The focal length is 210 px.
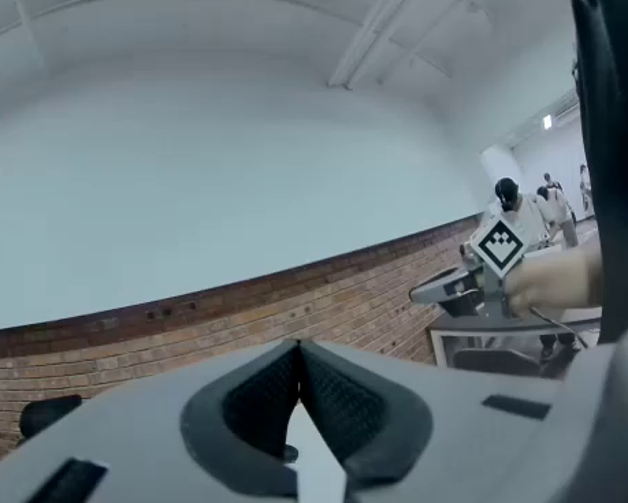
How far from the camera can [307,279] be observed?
1.11 meters

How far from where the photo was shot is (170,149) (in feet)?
2.56

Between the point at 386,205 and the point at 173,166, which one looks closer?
the point at 173,166

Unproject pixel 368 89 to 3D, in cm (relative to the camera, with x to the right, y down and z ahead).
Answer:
(58.8, -160.6, 172.2)

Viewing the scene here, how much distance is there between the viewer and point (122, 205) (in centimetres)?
64.1

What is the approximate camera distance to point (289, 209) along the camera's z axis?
1.00 meters

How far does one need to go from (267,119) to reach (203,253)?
34.51 inches

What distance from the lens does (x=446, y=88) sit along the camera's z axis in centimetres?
219.1

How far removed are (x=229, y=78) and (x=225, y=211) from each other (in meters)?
0.99

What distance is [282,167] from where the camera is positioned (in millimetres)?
1038

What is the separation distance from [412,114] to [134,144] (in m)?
2.60

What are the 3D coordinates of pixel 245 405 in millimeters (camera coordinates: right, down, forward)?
(-25, 60, 67)

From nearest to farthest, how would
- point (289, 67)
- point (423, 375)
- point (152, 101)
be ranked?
1. point (423, 375)
2. point (152, 101)
3. point (289, 67)

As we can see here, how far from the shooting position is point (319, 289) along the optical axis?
44.35 inches

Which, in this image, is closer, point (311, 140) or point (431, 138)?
point (311, 140)

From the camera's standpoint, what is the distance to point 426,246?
5.410ft

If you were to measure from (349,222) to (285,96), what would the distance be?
973mm

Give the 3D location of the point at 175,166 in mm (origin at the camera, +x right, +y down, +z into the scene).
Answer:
(-631, -395, 781)

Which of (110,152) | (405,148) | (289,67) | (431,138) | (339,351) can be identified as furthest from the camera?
(431,138)

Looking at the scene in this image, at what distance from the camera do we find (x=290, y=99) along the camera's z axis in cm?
120.4

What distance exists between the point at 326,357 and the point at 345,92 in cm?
203.5

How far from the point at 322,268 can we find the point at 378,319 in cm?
49.3

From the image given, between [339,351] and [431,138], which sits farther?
[431,138]
